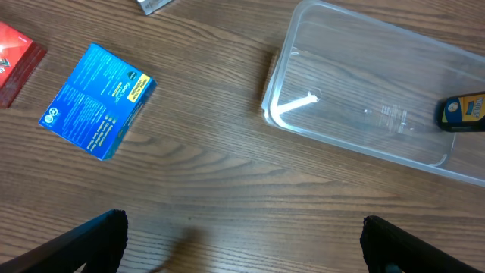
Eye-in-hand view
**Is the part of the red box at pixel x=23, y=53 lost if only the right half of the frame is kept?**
yes

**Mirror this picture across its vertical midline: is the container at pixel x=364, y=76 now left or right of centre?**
left

